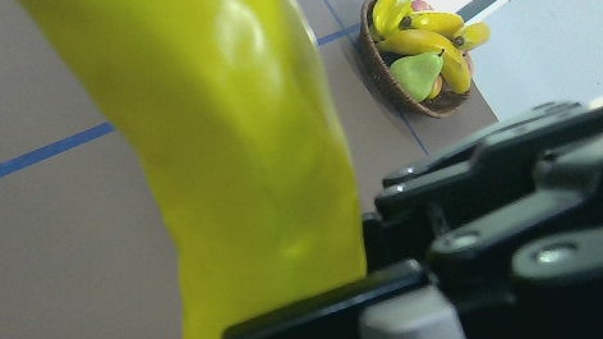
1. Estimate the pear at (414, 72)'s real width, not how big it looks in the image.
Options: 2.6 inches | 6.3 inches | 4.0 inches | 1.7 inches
2.6 inches
